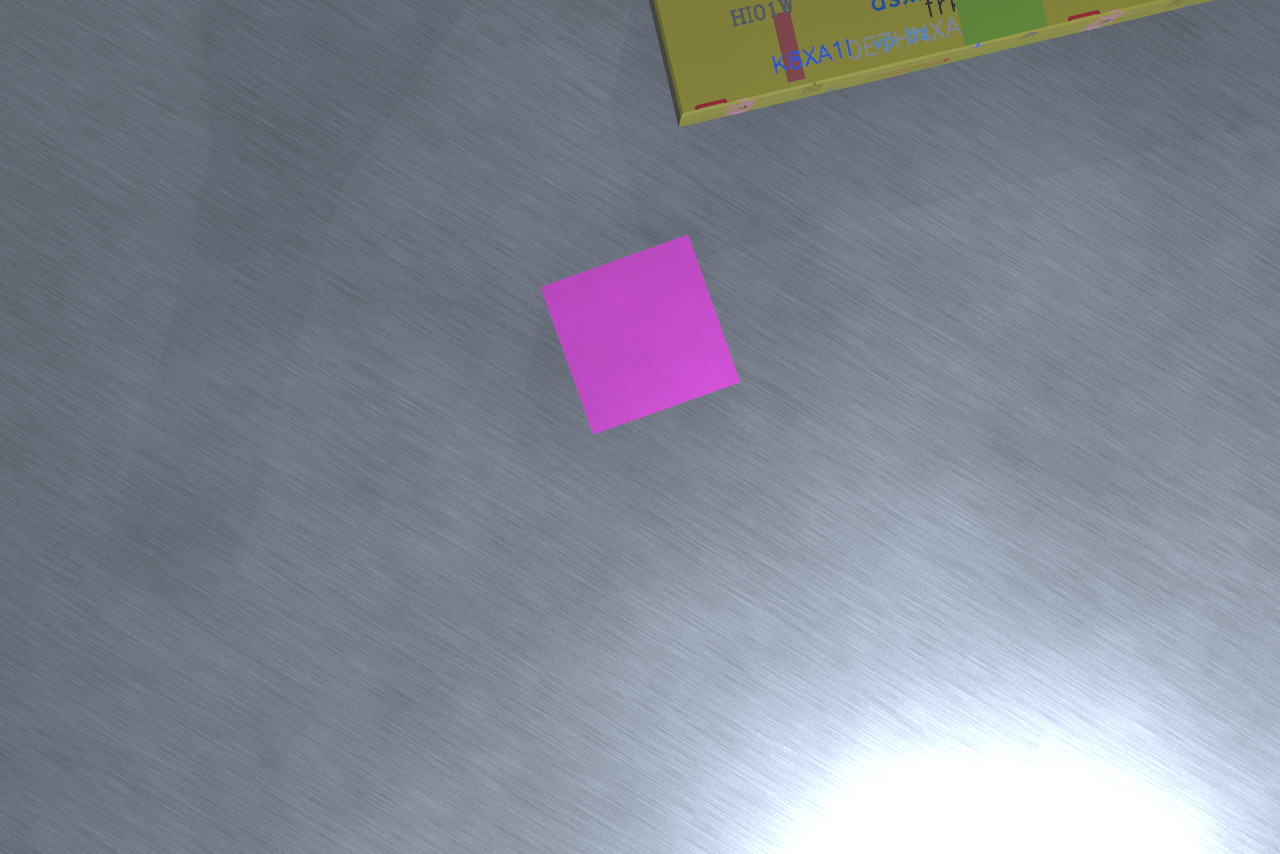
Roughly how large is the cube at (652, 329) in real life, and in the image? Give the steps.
Actual span: about 4.1 cm
Edge pixels: (567, 360), (713, 308)
Apparent span = sqrt((713 - 567)^2 + (360 - 308)^2) = 155 px
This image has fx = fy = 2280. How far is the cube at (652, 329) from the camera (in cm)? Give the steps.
Depth = focal length * actual span / apparent span = 2280 * 4.1 / 155 = 60.3 cm
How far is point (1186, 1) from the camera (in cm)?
62.5
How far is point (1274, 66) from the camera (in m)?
0.644
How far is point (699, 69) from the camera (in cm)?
61.0
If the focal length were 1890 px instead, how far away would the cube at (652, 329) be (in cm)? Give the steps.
Depth = focal length * actual span / apparent span = 1890 * 4.1 / 155 = 50.0 cm
